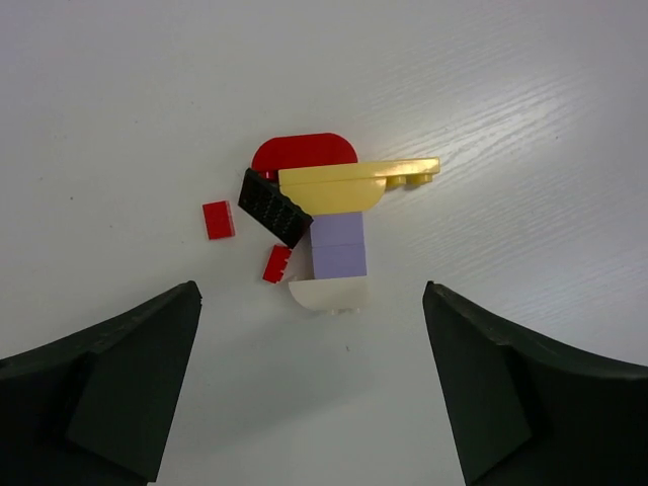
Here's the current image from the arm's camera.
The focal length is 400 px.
Would the fingertips stop short of the pale purple brick located at column 340, row 250 with the gripper advancing 10 cm?
[a] Yes [b] No
[b] No
With the gripper held fixed, is a leftward move what the long flat yellow plate located at column 354, row 182 needs to line up with it?
[a] Yes [b] No
[a] Yes
Is the gripper located left or right of the black studded brick located at column 273, row 208 in the camera view?
[a] left [b] right
[b] right
Should the gripper move right or left so that it ends up farther from the pale purple brick located at column 340, row 250?
[a] left [b] right
[a] left
